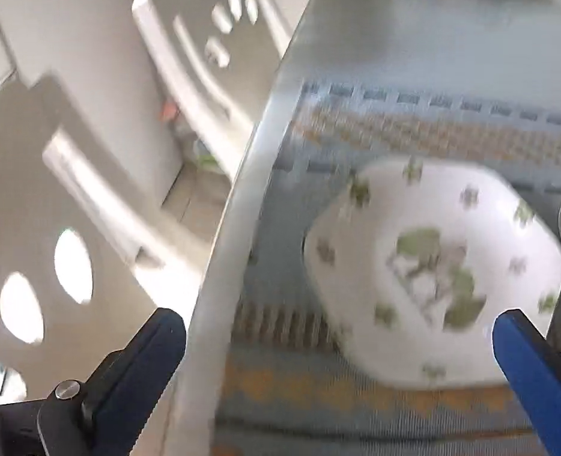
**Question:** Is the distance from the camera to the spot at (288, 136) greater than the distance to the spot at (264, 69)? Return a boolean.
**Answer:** False

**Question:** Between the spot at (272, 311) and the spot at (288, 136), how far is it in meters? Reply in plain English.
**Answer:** Around 0.19m.

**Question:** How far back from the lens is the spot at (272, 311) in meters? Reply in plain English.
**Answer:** Roughly 0.27m.

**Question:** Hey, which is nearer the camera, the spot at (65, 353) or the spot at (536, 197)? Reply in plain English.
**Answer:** The spot at (65, 353), it seems.

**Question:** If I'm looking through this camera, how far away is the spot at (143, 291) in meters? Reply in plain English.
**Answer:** Its depth is about 0.33m.

